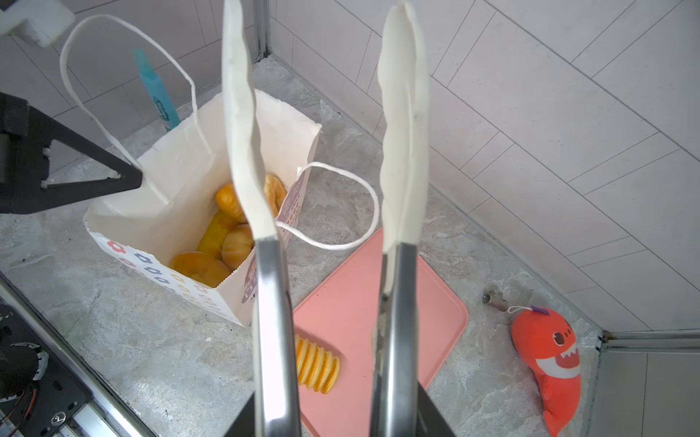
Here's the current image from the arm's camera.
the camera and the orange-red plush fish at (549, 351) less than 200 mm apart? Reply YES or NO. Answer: NO
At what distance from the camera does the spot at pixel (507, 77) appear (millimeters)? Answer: 436 mm
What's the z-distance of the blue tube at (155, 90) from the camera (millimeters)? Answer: 441 mm
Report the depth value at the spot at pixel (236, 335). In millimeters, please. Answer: 438 mm
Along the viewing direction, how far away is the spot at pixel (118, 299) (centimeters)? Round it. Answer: 42 cm
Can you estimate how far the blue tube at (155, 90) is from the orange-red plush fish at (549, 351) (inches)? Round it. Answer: 34 in
